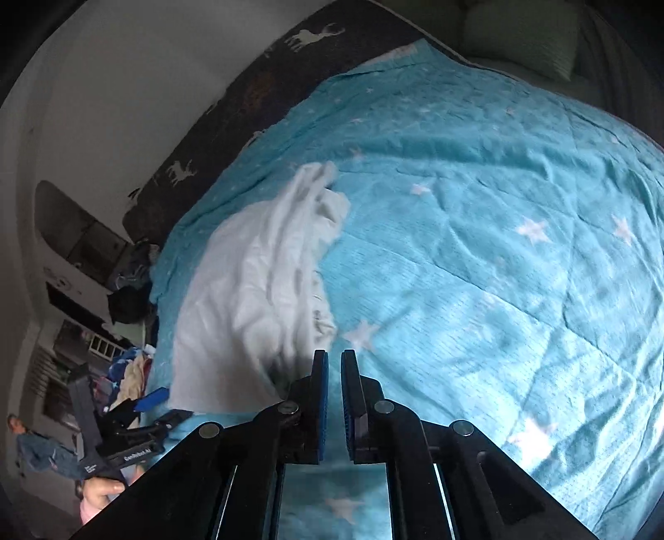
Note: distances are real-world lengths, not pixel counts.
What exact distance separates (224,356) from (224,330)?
21 mm

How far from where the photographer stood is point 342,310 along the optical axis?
0.183 meters

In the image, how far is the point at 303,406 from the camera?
81 millimetres

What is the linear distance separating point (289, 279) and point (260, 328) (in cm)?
4.2

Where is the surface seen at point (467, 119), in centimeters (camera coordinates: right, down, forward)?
(18.3, -23.7, 25.5)

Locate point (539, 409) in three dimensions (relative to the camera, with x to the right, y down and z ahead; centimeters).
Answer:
(10.3, 5.9, 8.7)

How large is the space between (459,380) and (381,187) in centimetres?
20.0

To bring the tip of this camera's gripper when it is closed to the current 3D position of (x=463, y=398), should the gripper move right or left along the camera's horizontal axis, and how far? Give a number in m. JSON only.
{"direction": "right", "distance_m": 0.065}

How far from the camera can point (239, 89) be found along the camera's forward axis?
34.05 inches

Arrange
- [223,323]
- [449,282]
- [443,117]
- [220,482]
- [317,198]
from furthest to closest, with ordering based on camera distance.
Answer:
[443,117] > [317,198] > [223,323] > [449,282] > [220,482]

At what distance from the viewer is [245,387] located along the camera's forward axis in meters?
0.159

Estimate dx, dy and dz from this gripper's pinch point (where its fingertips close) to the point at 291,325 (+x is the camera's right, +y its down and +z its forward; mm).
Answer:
(-28, -15, 35)

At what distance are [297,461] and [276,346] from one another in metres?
0.100

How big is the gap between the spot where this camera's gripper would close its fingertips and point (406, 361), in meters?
0.041

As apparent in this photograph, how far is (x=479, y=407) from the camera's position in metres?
0.105

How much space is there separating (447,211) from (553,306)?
110 millimetres

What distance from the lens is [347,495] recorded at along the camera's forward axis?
10.5cm

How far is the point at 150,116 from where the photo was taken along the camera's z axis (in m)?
0.910

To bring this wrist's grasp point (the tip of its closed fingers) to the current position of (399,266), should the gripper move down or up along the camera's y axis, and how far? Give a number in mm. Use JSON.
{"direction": "up", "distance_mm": 55}

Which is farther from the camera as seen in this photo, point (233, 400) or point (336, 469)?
point (233, 400)

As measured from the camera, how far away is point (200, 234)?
94.2 centimetres

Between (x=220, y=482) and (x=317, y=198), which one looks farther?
(x=317, y=198)

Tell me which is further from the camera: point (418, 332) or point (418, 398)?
point (418, 332)

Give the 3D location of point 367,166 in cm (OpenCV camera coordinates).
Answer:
(4.1, -15.6, 28.9)

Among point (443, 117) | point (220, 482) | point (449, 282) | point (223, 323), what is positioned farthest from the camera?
point (443, 117)

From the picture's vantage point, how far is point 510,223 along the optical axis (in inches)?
5.78

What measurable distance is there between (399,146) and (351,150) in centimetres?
8.7
